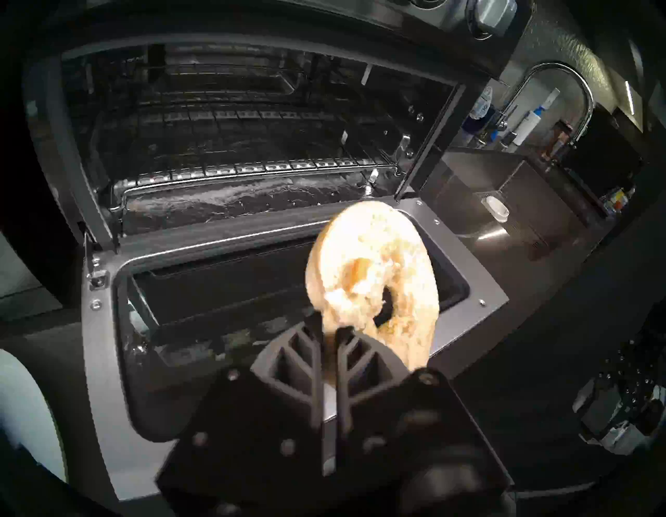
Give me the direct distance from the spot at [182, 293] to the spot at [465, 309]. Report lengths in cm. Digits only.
29.6

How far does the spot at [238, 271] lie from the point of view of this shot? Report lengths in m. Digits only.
0.286

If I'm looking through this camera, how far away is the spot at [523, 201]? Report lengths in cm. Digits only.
105.5

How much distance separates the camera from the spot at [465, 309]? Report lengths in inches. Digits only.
10.1

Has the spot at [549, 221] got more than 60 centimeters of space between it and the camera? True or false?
True

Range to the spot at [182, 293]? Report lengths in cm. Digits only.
25.1

